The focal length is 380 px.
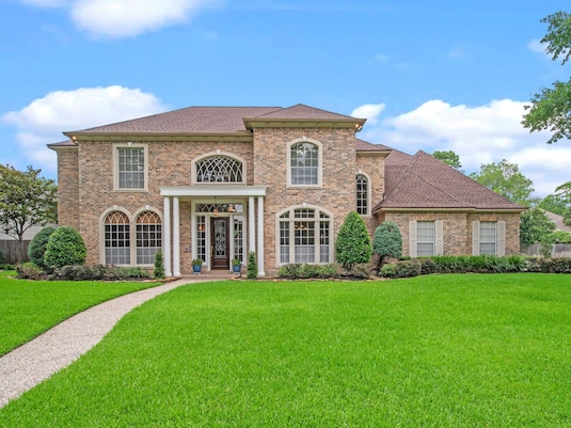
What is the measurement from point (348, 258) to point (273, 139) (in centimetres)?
540

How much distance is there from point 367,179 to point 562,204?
46.9m

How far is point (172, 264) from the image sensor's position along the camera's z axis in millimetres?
15046

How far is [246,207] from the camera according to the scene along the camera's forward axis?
50.8 feet

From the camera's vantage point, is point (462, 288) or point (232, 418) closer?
point (232, 418)

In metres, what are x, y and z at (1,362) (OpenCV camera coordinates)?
(-3.87, 2.02, 5.06)

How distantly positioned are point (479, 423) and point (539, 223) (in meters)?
26.7

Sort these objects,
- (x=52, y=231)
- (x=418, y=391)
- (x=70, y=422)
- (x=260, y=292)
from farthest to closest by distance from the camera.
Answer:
(x=52, y=231) → (x=260, y=292) → (x=418, y=391) → (x=70, y=422)

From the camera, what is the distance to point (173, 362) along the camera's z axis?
4.80 metres

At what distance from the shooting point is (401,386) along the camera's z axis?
413cm

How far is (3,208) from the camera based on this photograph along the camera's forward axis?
18405 mm

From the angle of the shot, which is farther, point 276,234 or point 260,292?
point 276,234

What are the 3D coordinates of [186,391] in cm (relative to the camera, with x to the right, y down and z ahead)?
(-105, 188, 398)

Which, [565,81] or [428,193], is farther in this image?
[428,193]

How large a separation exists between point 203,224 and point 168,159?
2999 millimetres

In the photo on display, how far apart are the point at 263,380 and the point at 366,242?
10609 millimetres

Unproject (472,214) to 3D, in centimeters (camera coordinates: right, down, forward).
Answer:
(800, 0, 1636)

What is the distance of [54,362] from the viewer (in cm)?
510

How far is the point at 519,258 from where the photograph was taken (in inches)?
588

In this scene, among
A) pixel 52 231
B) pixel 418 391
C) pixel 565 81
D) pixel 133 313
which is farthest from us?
pixel 52 231

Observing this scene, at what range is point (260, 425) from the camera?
10.9ft

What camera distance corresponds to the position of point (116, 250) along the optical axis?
15.2 meters

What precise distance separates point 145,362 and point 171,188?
32.7 ft
